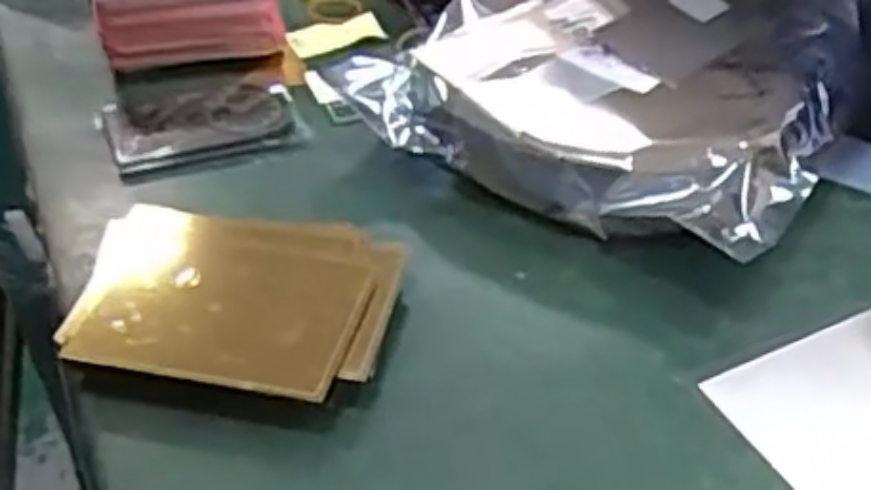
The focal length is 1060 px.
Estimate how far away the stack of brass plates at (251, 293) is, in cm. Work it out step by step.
Edges: (88, 279), (387, 330)
True span ≈ 12.2 cm
Apparent span = √((387 − 88)² + (330 − 279)²) = 303 px
Distance from the camera = focal length × true span / apparent span = 1060 × 12.2 / 303 = 42.7 cm
